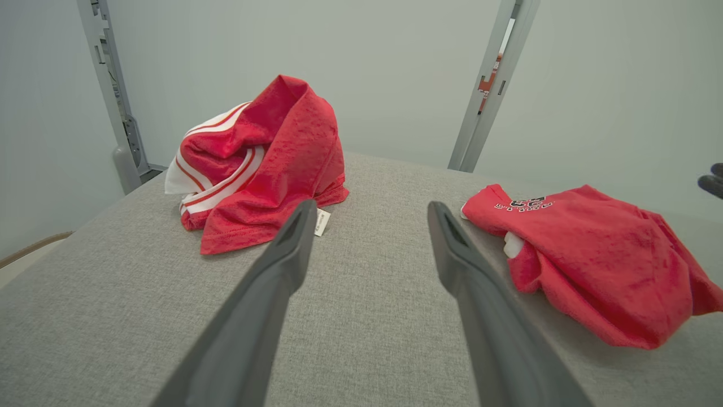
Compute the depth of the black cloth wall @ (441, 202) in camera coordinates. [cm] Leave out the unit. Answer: Not in view
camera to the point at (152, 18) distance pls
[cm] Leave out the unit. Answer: 66.1
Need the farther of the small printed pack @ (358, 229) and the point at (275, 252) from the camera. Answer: Not found
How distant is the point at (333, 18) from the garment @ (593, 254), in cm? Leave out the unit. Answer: 66.8
